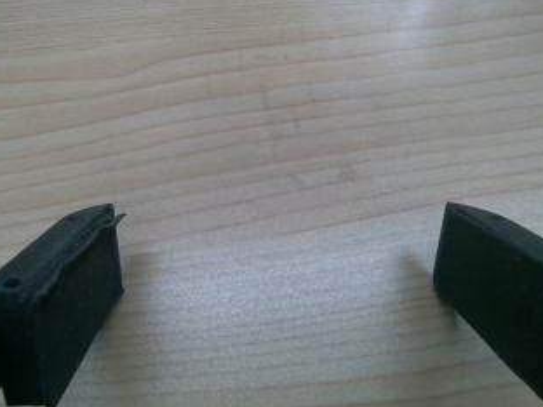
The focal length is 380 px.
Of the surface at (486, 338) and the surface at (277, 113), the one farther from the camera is the surface at (277, 113).
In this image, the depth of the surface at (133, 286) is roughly 10.6 centimetres.
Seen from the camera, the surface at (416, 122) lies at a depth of 13.8 centimetres.
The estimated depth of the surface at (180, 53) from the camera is 14.5 centimetres.
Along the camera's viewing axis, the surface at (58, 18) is 15.0 centimetres out.
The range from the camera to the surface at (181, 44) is 14.7 centimetres.
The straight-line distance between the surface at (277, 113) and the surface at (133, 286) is 7.6 centimetres.
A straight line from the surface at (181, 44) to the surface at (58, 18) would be 5.6 centimetres long.
